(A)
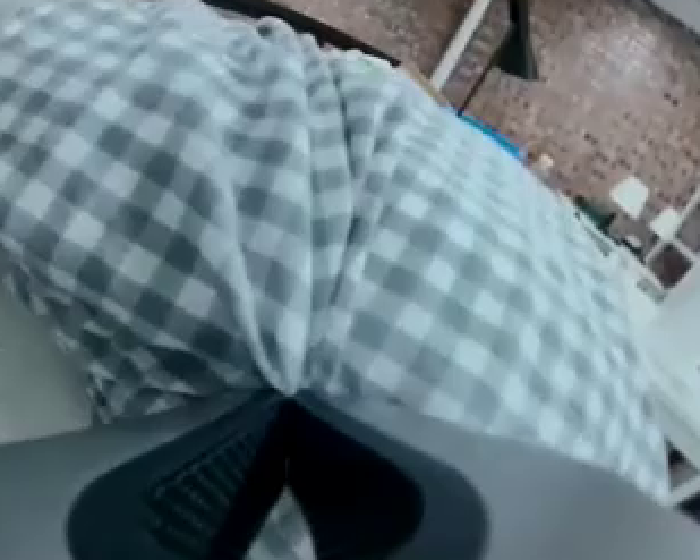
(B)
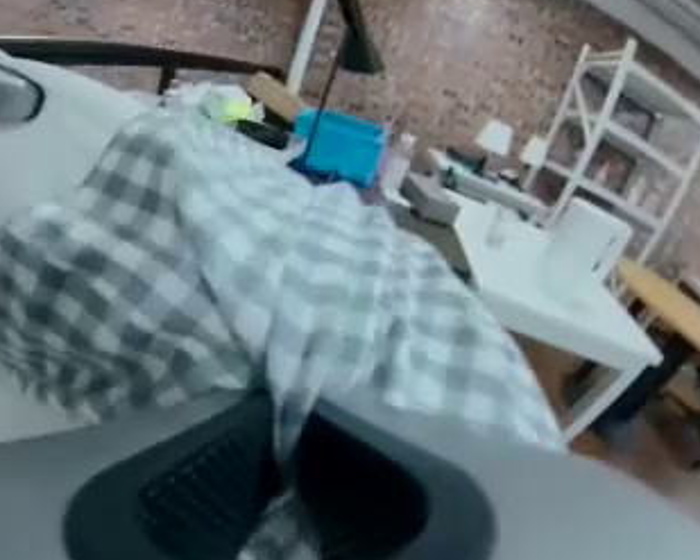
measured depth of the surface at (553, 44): 2.20 metres
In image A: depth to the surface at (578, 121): 2.23 metres
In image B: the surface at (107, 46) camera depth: 0.78 metres
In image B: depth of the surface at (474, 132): 2.63 metres
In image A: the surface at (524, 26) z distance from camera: 0.63 metres
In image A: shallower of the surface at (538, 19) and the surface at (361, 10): the surface at (538, 19)
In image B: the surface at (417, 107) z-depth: 2.58 metres
